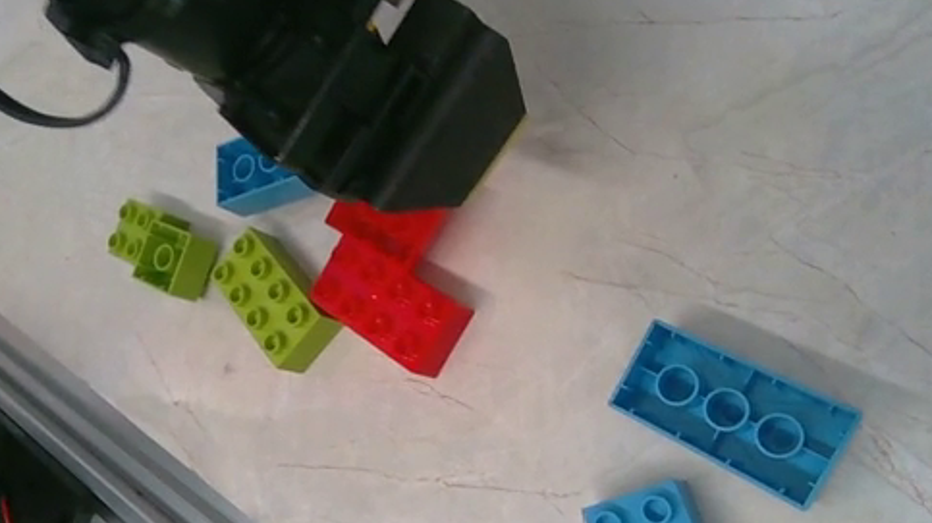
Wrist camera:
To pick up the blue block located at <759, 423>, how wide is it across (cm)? 3.1 cm
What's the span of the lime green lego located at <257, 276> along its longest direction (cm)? 6.6 cm
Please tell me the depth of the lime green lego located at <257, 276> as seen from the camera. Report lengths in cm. 33.6 cm
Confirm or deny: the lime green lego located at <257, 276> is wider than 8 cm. No
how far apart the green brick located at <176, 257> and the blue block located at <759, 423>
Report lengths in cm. 26.8 cm
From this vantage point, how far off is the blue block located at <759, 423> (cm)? 22.1 cm
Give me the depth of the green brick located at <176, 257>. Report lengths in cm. 37.3 cm
